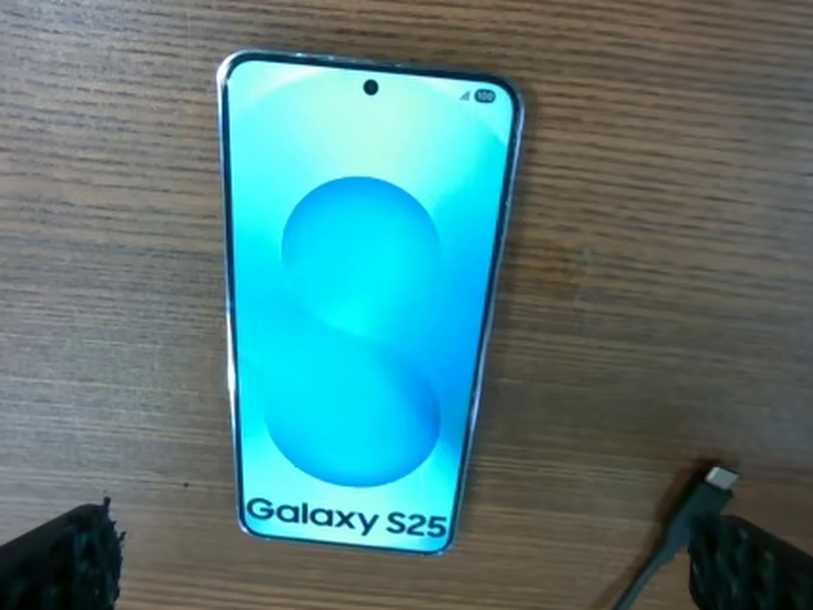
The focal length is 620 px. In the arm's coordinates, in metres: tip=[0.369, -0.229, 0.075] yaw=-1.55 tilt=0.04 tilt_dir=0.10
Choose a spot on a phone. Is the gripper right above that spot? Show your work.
Phone: at (371, 143)
Spot straight below the gripper: (415, 335)
Gap right in the image ≈ -0.011 m
Gap up in the image ≈ 0.049 m
Image right, in the arm's axes = (cos(yaw), sin(yaw)) = (cos(-1.55), sin(-1.55)) = (0.021, -1.000)
Image up, in the arm's axes = (-sin(yaw), cos(yaw)) = (1.000, 0.021)
Move = gap right × image right + gap up × image up = -0.011 × (0.021, -1.000) + 0.049 × (1.000, 0.021) = (0.049, 0.012) m
Goal = tip + move = (0.369, -0.229) + (0.049, 0.012) = (0.418, -0.217) m
Length of the move = √(0.049² + 0.012²) = 0.050 m
Lined up (within 0.02 m)? 0.050 ≥ 0.02, so no
